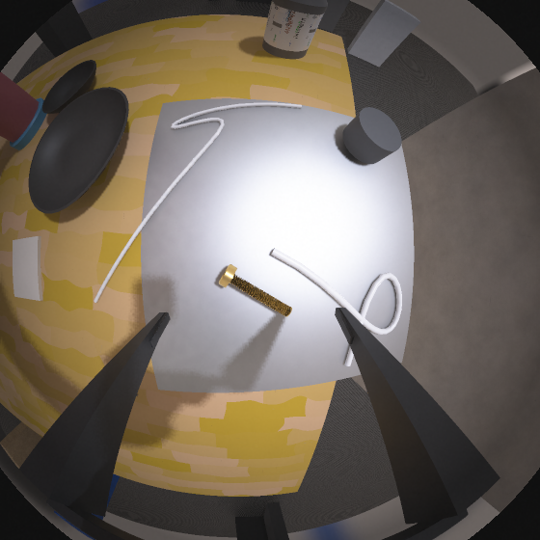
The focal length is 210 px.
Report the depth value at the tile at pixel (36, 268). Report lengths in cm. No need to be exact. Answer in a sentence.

The tile at pixel (36, 268) is at a depth of 13 centimeters.

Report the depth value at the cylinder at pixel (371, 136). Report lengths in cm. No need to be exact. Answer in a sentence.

The cylinder at pixel (371, 136) is at a depth of 15 centimeters.

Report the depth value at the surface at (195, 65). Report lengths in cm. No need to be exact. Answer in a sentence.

The surface at (195, 65) is at a depth of 15 centimeters.

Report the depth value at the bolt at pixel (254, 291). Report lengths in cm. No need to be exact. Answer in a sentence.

The bolt at pixel (254, 291) is at a depth of 17 centimeters.

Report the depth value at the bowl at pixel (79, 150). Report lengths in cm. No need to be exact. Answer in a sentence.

The bowl at pixel (79, 150) is at a depth of 14 centimeters.

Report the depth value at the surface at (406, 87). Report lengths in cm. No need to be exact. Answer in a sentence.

The surface at (406, 87) is at a depth of 122 centimeters.

